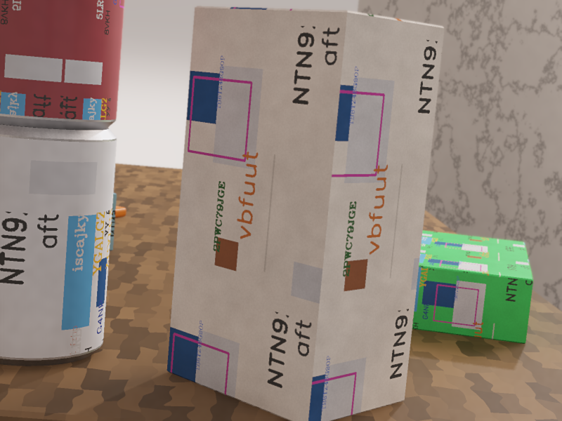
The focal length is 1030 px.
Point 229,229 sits 45.3 centimetres from the camera.
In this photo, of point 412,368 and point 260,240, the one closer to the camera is point 260,240.
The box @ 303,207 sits 42.2 centimetres from the camera.
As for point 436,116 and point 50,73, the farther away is point 436,116.
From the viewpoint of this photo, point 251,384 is 44.6 centimetres away.
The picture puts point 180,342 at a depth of 47.8 centimetres.
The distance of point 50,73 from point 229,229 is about 10.5 centimetres.
